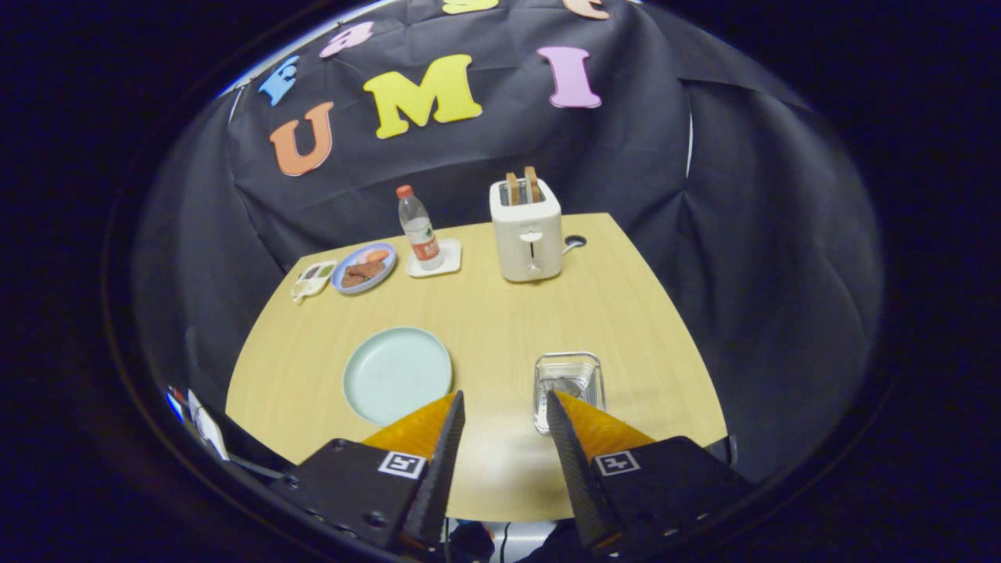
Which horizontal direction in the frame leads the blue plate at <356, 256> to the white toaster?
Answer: Right.
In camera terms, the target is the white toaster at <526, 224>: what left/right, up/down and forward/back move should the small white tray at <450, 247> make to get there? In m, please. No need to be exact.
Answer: Right by 0.18 m, up by 0.00 m and back by 0.23 m.
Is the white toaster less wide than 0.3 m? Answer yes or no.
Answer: Yes.
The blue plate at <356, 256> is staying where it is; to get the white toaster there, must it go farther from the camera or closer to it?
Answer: Farther.
